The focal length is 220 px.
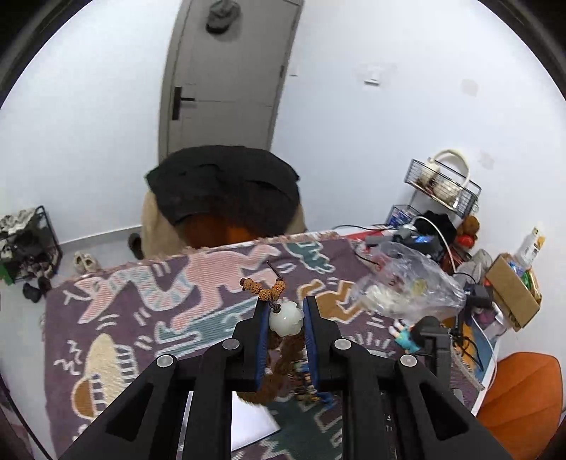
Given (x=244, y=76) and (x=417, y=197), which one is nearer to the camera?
(x=417, y=197)

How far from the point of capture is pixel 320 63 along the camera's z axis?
0.991 meters

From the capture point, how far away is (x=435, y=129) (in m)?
0.617

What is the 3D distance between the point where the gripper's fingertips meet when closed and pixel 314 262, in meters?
0.393

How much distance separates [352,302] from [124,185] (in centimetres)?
160.0

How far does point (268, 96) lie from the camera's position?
1.371 m

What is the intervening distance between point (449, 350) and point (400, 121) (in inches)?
36.96

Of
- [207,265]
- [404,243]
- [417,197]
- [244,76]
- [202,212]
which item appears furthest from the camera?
[244,76]

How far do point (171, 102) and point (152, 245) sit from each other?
113.2cm

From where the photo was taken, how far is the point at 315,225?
1.391m

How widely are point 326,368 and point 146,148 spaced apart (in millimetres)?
1608

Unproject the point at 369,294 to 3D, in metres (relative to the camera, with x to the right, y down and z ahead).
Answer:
(0.179, 0.103, 0.431)

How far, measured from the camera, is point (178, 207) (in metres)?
0.500

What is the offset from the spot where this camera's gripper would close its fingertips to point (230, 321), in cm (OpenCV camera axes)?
(-9.4, 9.5, 22.1)

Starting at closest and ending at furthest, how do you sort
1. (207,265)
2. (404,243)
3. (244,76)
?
1. (207,265)
2. (404,243)
3. (244,76)

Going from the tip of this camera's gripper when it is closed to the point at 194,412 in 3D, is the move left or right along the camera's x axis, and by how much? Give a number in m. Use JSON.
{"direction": "left", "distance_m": 0.025}

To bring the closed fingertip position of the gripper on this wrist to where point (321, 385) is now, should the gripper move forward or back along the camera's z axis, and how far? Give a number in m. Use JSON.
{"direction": "back", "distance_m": 0.065}

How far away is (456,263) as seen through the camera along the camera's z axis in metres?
0.535

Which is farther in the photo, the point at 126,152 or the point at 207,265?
the point at 126,152

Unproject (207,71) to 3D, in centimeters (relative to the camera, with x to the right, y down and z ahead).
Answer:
(-51.3, -114.9, 102.4)

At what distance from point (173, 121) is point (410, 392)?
63.13 inches

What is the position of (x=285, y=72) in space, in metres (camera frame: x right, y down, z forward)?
(0.002, -1.316, 1.271)

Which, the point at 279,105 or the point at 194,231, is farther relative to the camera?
the point at 279,105

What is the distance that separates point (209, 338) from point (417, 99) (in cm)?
106.7

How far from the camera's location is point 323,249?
21.91 inches

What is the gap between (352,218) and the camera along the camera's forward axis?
43.84 inches

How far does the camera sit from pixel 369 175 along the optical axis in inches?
37.94
